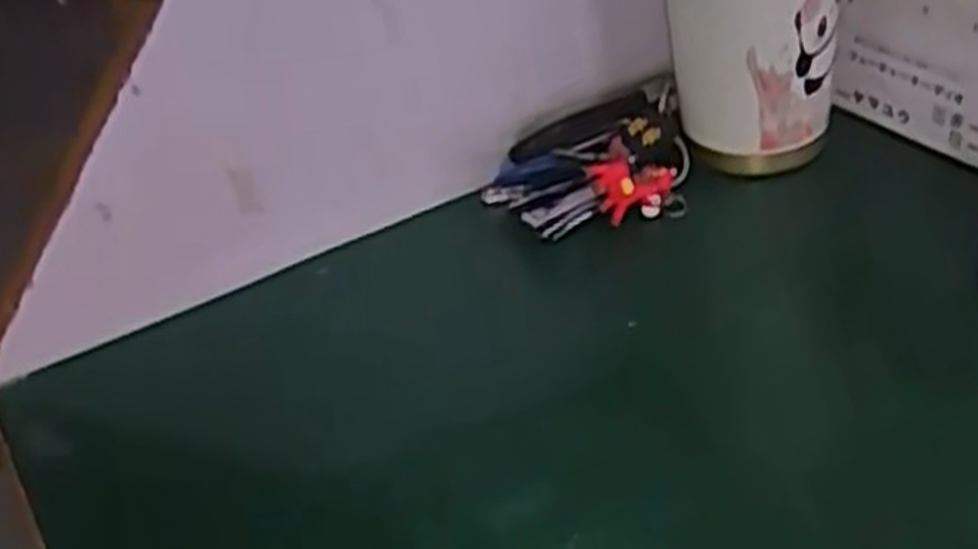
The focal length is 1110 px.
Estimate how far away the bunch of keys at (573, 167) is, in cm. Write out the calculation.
Edge pixels: (480, 192), (689, 149)
Actual span: about 9.1 cm
Span in pixels = sqrt((689 - 480)^2 + (192 - 149)^2) = 213 px
Depth = focal length * actual span / span in pixels = 1110 * 9.1 / 213 = 47.4 cm
